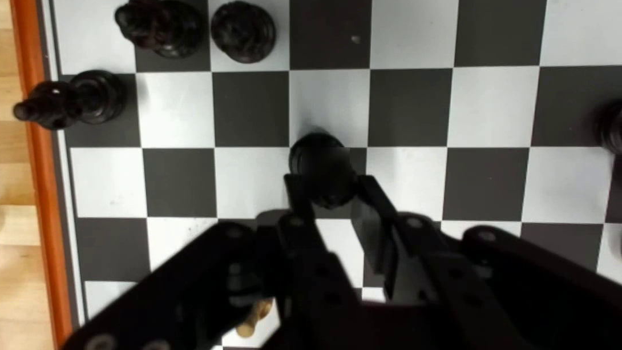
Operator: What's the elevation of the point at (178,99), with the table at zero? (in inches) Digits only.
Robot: 0.7
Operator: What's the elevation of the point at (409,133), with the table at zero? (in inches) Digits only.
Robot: 0.6
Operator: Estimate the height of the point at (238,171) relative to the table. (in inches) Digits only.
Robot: 0.7
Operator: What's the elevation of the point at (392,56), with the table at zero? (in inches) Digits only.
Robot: 0.7
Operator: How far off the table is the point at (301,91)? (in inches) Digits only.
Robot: 0.7
